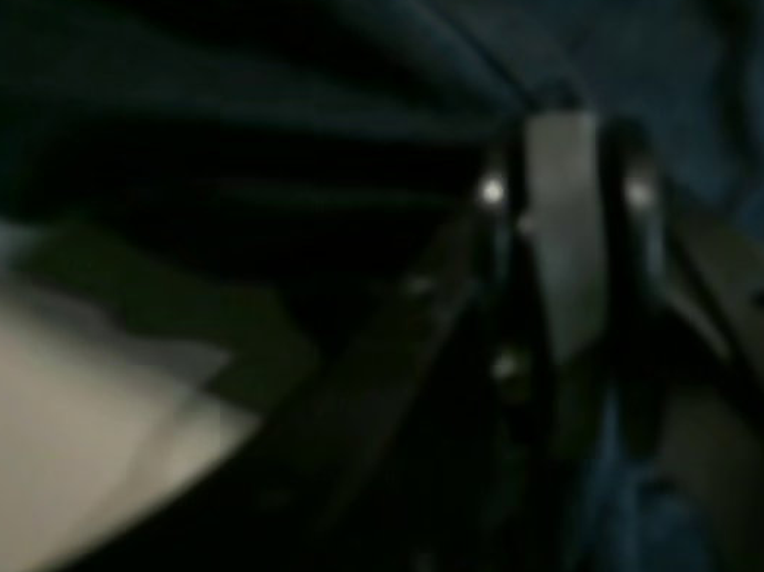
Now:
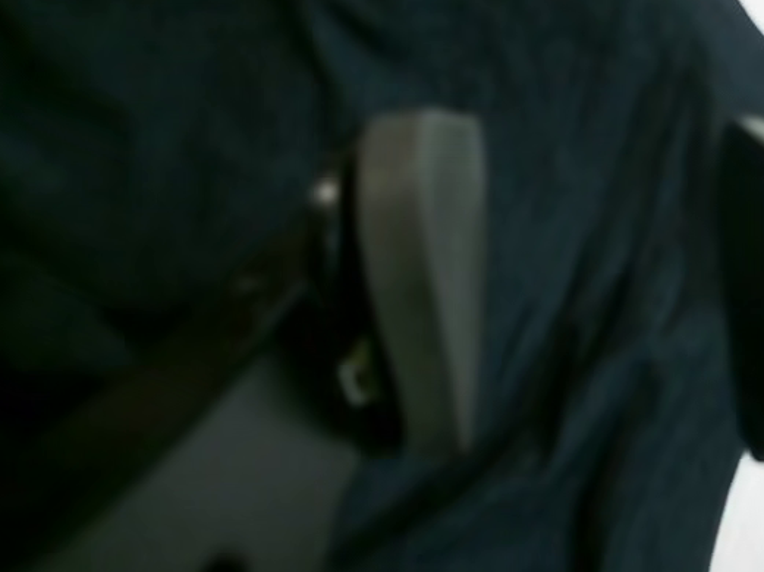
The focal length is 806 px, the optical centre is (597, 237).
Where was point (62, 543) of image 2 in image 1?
on the gripper
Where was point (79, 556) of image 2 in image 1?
on the gripper
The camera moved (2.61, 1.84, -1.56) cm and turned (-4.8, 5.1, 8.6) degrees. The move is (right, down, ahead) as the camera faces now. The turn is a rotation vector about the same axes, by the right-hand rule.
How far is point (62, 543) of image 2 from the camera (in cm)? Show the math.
In image 1: it moves with the camera, so can't triangulate
Estimated depth ~ 5.3 cm
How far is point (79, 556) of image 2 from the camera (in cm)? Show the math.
In image 1: it moves with the camera, so can't triangulate
Estimated depth ~ 5.4 cm
